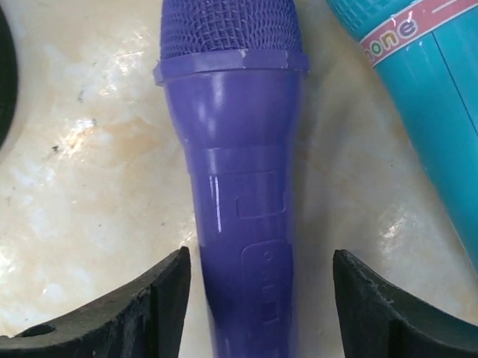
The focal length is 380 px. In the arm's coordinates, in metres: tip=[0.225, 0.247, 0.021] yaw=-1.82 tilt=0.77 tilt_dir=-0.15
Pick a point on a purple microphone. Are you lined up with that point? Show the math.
Purple microphone: at (231, 71)
Going straight down, the gripper lands at: (261, 257)
Gap right in the picture ≈ -0.003 m
Gap up in the picture ≈ 0.061 m
Picture right, in the arm's axes = (cos(yaw), sin(yaw)) = (cos(-1.82), sin(-1.82)) = (-0.247, -0.969)
Picture up, in the arm's axes = (-sin(yaw), cos(yaw)) = (0.969, -0.247)
Move = gap right × picture right + gap up × picture up = -0.003 × (-0.247, -0.969) + 0.061 × (0.969, -0.247) = (0.060, -0.012) m
Target = tip + move = (0.225, 0.247) + (0.060, -0.012) = (0.285, 0.235) m
Distance to move = √(0.060² + (-0.012)²) = 0.061 m
Lined up (within 0.02 m)? 0.061 ≥ 0.02, so no
